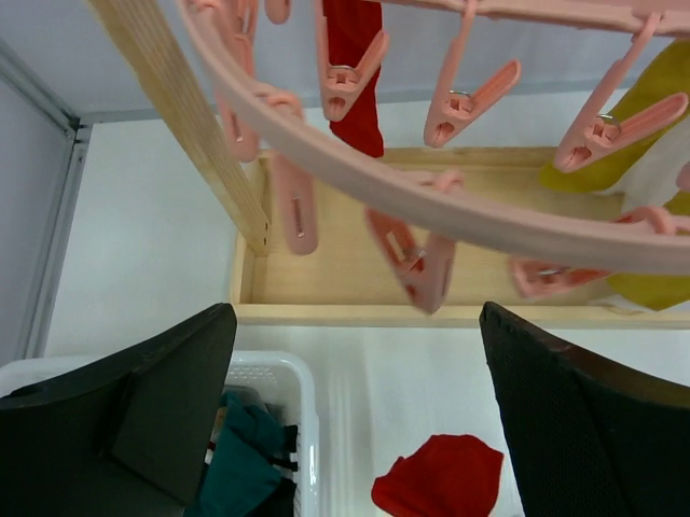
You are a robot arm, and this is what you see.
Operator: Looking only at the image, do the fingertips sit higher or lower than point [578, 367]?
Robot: higher
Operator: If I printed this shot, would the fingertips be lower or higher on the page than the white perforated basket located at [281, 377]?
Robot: higher
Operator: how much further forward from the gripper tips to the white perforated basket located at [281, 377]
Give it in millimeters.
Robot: 113
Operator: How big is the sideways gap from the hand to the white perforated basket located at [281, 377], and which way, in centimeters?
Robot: left 7.6
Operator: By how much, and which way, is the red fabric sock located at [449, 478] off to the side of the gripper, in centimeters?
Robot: right 7.0
